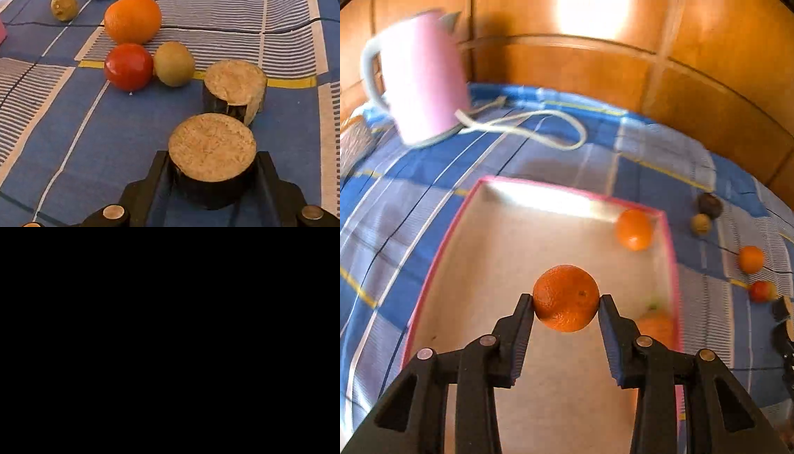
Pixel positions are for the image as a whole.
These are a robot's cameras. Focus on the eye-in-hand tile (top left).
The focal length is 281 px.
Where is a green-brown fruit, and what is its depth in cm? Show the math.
Pixel: (174, 63)
Edges: (172, 41), (175, 87)
Size in pixels = √((175 − 172)² + (87 − 41)²) = 46 px
Real size ≈ 2.7 cm
Distance from the camera = focal length × real size / size in pixels = 281 × 2.7 / 46 = 16.5 cm
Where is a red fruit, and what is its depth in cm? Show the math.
Pixel: (128, 66)
Edges: (112, 83), (146, 50)
Size in pixels = √((146 − 112)² + (83 − 50)²) = 47 px
Real size ≈ 2.8 cm
Distance from the camera = focal length × real size / size in pixels = 281 × 2.8 / 47 = 16.7 cm
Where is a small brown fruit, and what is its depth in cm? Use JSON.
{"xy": [63, 7], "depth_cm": 22.4}
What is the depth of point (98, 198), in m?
0.119
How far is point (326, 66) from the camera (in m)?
0.158
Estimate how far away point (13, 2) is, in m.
0.278
